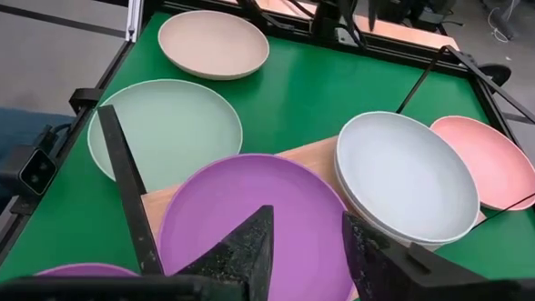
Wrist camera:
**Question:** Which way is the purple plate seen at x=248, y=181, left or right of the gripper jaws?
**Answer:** left

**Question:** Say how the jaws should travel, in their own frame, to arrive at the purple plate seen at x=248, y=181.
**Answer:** 4.1 centimeters to the left; 8.1 centimeters down; 21.6 centimeters forward

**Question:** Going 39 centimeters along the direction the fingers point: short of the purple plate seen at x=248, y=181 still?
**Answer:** no

